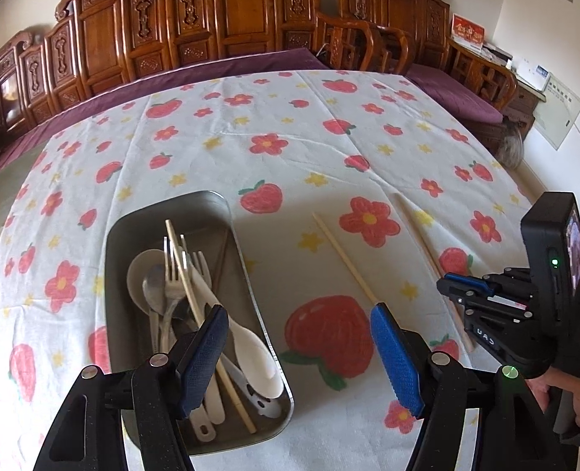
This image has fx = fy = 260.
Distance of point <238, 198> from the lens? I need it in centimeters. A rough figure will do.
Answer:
30 cm
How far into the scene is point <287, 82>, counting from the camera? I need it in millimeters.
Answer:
502 mm
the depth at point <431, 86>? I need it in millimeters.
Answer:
788 mm
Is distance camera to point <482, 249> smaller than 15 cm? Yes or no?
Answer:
no
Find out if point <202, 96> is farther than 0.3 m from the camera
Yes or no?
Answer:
yes
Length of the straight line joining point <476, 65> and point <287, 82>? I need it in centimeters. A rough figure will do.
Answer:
117 cm
